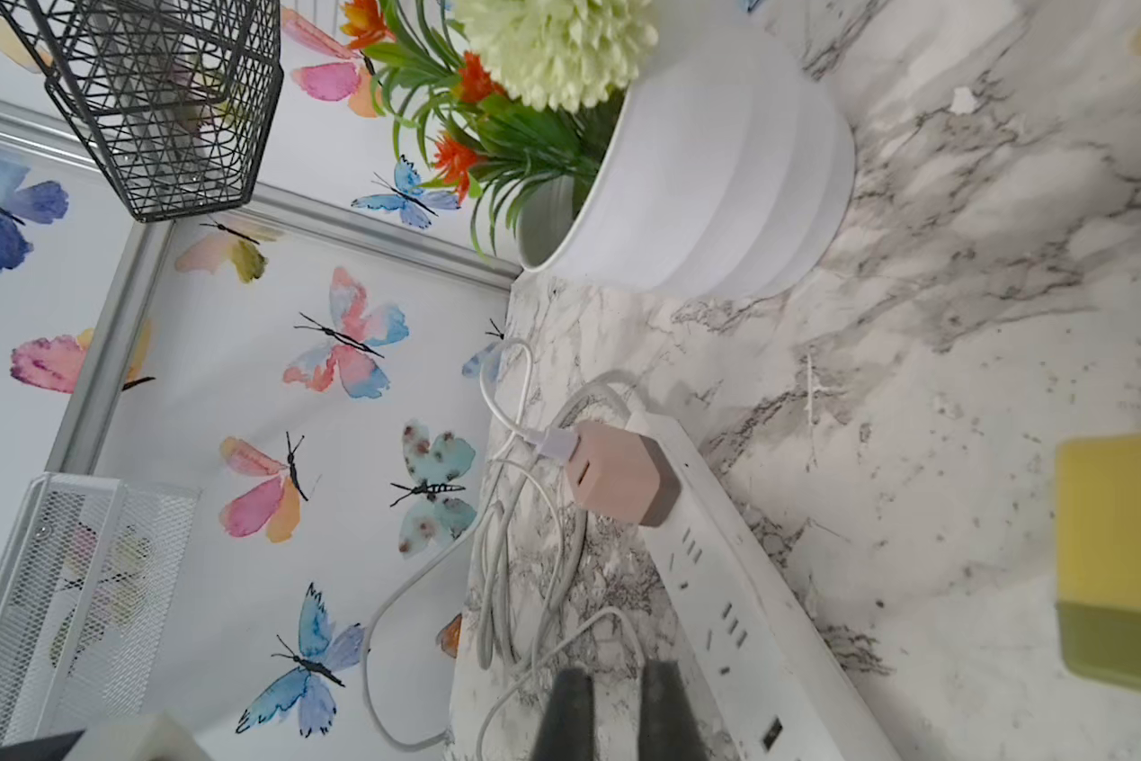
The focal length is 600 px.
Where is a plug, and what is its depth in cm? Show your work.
Pixel: (622, 479)
Opposite edges: (569, 459), (679, 491)
Size in the image = sqrt((679 - 569)^2 + (491 - 459)^2) = 115 px
True size: about 5.3 cm
Depth = focal length * true size / size in the image = 600 * 5.3 / 115 = 27.7 cm
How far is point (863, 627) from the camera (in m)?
0.210
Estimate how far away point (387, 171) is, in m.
0.654
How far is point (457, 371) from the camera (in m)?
0.789
